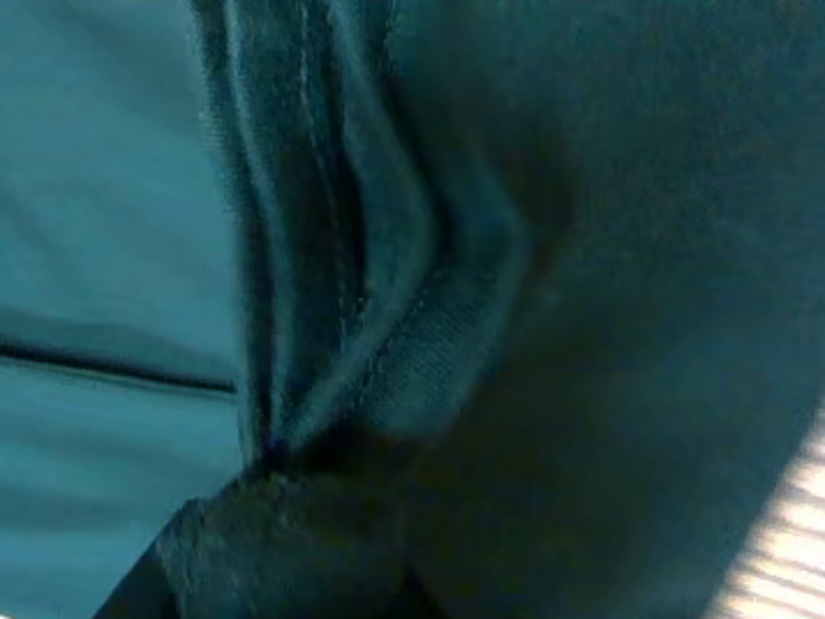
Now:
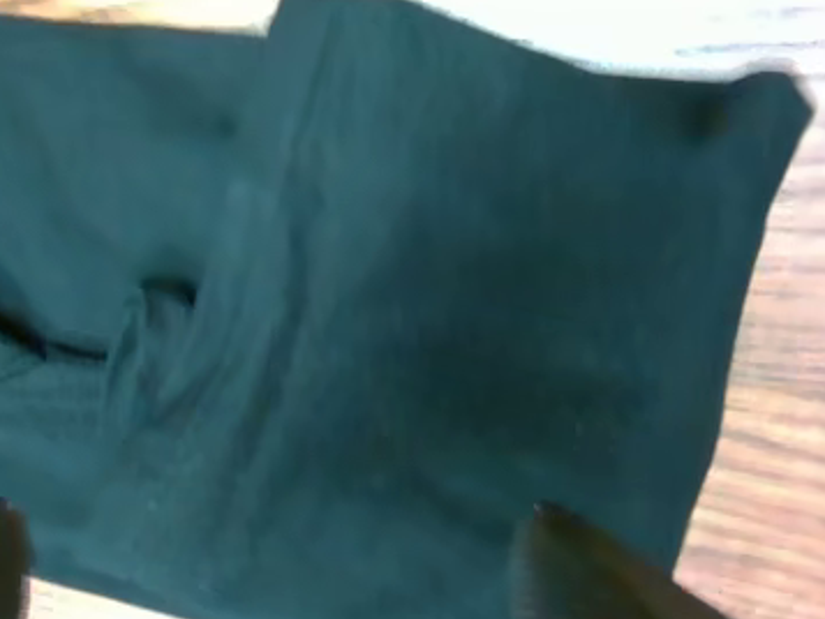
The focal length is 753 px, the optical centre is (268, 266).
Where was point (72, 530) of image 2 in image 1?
out of view
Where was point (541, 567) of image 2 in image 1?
on the gripper
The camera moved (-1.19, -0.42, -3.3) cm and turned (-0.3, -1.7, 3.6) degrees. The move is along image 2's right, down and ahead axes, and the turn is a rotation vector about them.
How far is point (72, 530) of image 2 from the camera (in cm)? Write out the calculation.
In image 1: out of view, so can't triangulate
Depth ≈ 29.7 cm
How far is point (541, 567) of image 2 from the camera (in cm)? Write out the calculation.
In image 1: it moves with the camera, so can't triangulate
Depth ≈ 8.6 cm
